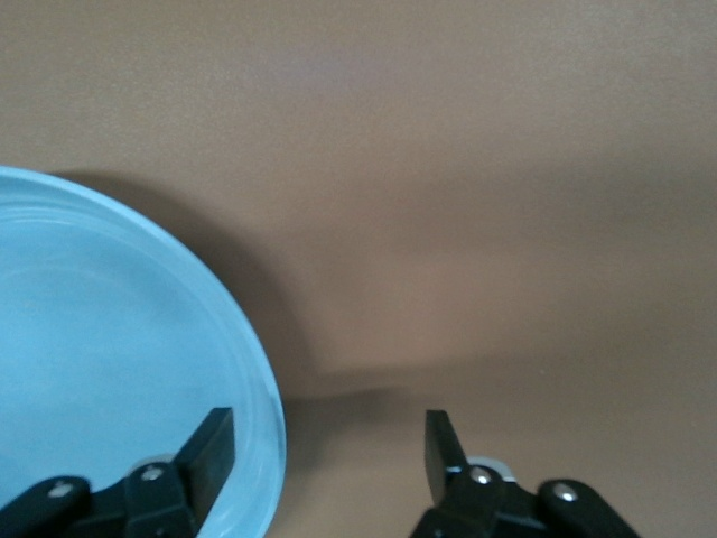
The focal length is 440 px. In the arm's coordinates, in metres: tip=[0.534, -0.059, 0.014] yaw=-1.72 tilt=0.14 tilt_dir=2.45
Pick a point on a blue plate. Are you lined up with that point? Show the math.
Blue plate: pixel (113, 359)
Spot straight below the gripper: (338, 400)
Gap right in the picture ~ -0.093 m
Gap up in the picture ~ 0.019 m
Picture right, in the arm's axes = (cos(yaw), sin(yaw)) = (cos(-1.72), sin(-1.72)) = (-0.149, -0.989)
Picture up, in the arm's axes = (-sin(yaw), cos(yaw)) = (0.989, -0.149)
Move = gap right * picture right + gap up * picture up = -0.093 * (-0.149, -0.989) + 0.019 * (0.989, -0.149) = (0.033, 0.089) m
New position = tip + move = (0.534, -0.059) + (0.033, 0.089) = (0.567, 0.030) m
Length of the move = sqrt(0.033**2 + 0.089**2) = 0.095 m
Lined up (within 0.02 m)? 0.095 >= 0.02, so no
